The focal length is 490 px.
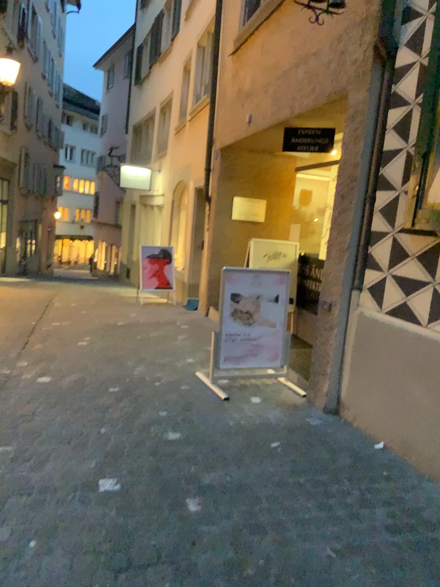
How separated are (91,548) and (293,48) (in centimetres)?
437

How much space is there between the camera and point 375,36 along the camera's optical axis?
3338mm

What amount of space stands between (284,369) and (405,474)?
1859mm

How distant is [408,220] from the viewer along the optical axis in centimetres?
306

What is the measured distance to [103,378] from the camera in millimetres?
4074

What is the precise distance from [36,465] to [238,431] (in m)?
1.28

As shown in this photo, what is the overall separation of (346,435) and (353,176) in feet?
5.94

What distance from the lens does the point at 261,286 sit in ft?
13.6

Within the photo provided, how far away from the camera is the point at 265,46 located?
16.3 feet

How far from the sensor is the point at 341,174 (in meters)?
3.64

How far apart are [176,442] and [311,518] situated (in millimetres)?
1004

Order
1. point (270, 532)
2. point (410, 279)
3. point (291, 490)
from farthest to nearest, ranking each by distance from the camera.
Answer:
point (410, 279) → point (291, 490) → point (270, 532)

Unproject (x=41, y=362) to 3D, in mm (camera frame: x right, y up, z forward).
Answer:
(-1605, -678, 4379)

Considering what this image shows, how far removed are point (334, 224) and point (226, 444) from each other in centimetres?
181

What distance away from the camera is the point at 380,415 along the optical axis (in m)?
3.19

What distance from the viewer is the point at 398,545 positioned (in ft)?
6.84

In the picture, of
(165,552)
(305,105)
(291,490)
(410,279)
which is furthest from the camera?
(305,105)

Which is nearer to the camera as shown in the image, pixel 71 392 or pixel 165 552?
pixel 165 552

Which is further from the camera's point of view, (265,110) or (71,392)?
(265,110)

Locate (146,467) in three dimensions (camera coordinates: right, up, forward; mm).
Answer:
(-389, -970, 2607)

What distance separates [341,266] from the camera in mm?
3629

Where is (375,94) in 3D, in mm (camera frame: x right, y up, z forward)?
(1073, 1322, 3326)
